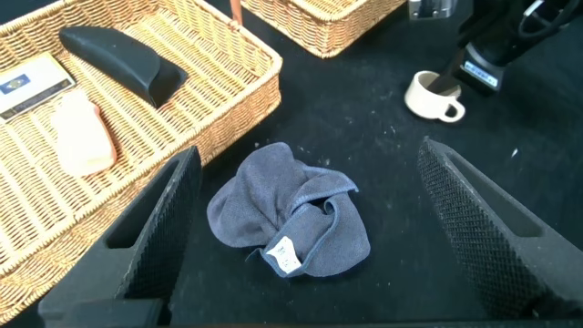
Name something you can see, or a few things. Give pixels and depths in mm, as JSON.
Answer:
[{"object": "cloth", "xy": [287, 214], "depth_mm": 268}]

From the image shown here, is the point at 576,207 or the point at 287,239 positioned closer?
the point at 287,239

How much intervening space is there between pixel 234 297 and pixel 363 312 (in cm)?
12.5

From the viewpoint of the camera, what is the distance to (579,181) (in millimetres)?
345

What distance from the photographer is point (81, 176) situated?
0.34 m

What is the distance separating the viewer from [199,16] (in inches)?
16.53

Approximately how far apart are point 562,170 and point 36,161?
63.2 centimetres

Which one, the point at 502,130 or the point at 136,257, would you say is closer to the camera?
the point at 136,257

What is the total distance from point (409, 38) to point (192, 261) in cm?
45.1

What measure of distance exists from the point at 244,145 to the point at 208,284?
16.7 centimetres

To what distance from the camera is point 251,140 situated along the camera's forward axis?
37.7cm

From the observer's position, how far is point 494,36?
0.944 feet

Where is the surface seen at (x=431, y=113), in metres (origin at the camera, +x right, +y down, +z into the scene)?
(0.185, -0.063, 0.373)

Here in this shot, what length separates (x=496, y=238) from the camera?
0.08 m

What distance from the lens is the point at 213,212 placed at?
0.962 ft

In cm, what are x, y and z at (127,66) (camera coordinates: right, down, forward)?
(-20.0, -12.3, 37.0)

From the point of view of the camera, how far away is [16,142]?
360 millimetres

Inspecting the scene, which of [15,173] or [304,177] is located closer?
[304,177]
